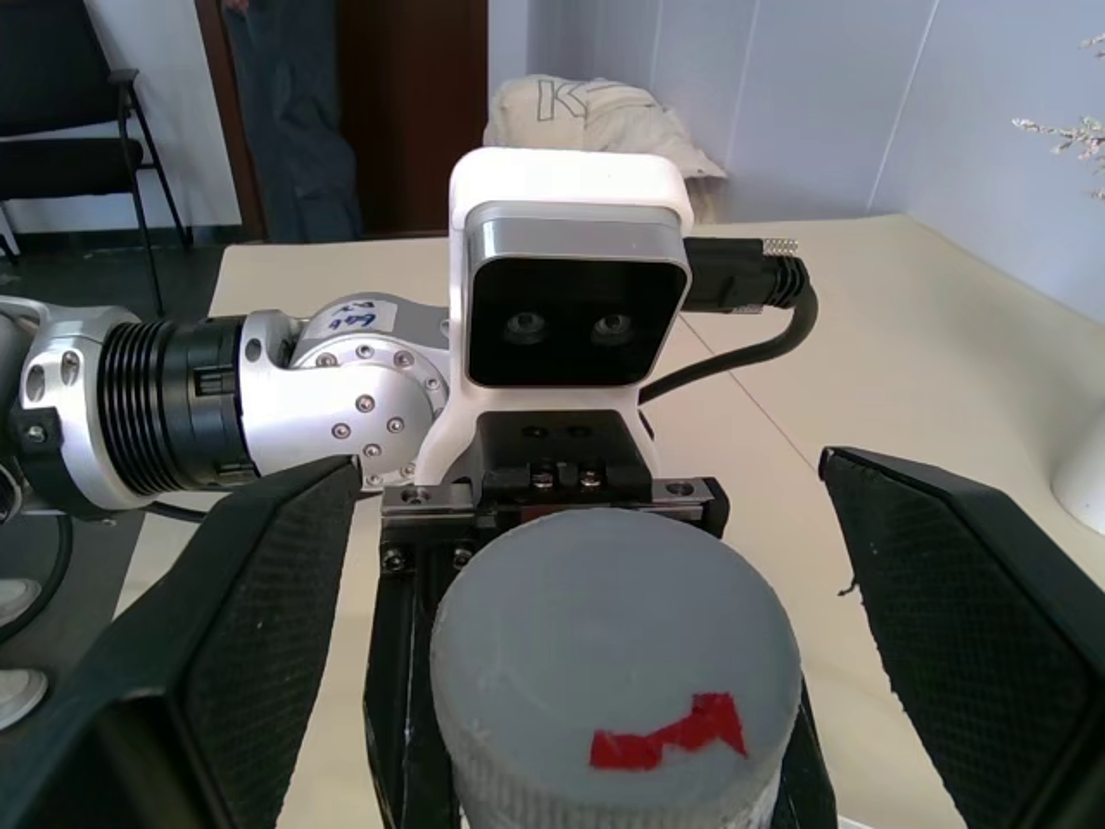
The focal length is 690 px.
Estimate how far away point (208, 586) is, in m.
0.06
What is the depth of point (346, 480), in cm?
9.4
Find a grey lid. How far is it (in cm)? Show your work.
Location: (589, 622)
Edges: (432, 669), (798, 669)
Span in the image = 798 − 432 = 366 px
Real span ≈ 4.0 cm
Distance = focal length × real span / span in the image = 690 × 4.0 / 366 = 7.5 cm
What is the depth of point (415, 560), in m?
0.12
